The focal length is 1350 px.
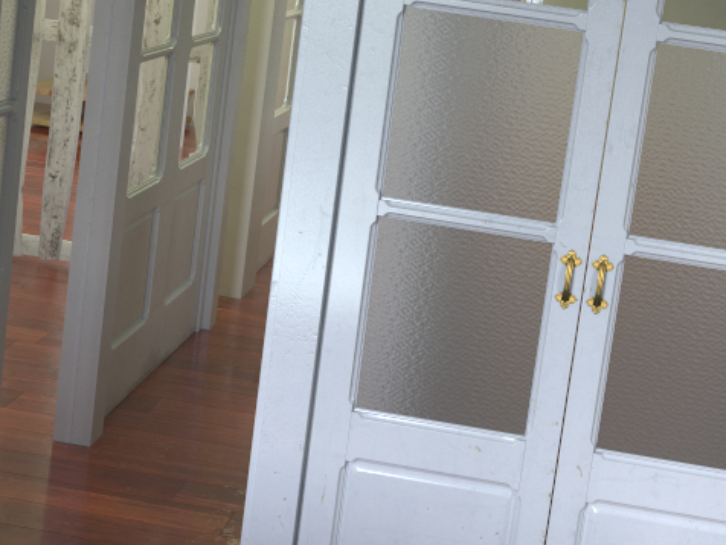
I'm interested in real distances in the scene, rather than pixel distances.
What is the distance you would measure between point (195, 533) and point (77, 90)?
257cm

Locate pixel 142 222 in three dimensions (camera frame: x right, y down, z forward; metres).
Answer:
(-0.73, -0.17, 4.60)

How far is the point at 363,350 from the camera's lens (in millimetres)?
2846

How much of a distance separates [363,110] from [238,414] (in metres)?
2.19

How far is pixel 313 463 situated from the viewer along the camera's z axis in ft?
9.55

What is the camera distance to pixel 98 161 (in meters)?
4.11

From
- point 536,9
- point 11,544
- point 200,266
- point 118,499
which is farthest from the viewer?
point 200,266

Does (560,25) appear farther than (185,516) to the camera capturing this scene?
No

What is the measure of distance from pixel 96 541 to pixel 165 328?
4.42 feet

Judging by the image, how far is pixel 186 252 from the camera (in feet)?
17.0

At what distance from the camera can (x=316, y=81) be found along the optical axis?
106 inches

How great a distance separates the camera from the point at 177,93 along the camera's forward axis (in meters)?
4.66

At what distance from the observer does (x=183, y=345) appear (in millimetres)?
5279

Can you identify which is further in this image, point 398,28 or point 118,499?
point 118,499

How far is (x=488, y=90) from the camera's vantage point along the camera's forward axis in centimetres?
266

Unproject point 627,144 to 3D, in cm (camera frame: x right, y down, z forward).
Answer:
(52, -25, 262)

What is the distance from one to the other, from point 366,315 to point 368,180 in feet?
0.93

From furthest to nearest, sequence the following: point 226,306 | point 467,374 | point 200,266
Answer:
1. point 226,306
2. point 200,266
3. point 467,374

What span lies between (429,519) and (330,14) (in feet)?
3.51

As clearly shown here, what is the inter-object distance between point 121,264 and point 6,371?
69cm

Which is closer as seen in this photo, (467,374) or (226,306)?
(467,374)

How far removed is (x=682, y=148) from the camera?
2614 millimetres

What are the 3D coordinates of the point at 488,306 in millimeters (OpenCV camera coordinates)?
(256, 68, 2770)
